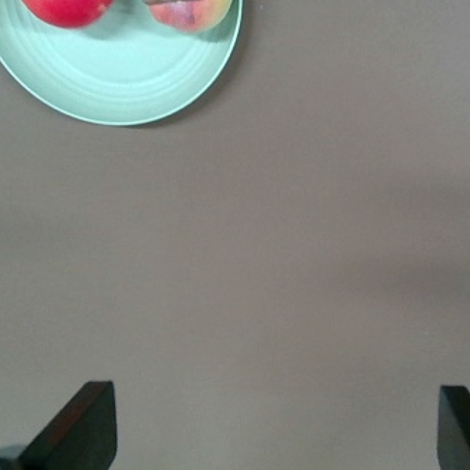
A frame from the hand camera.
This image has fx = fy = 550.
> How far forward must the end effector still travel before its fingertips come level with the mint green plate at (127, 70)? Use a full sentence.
Moving straight along its axis, the tool tip reaches the level of the mint green plate at (127, 70) after 35.3 centimeters.
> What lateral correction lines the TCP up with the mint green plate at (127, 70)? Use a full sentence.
The lateral move that lines the hand up with the mint green plate at (127, 70) is 16.0 centimeters to the left.
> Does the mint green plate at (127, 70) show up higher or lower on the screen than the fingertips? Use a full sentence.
The mint green plate at (127, 70) is higher in the picture.
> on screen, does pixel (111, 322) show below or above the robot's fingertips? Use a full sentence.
In the picture, pixel (111, 322) is above the robot's fingertips.
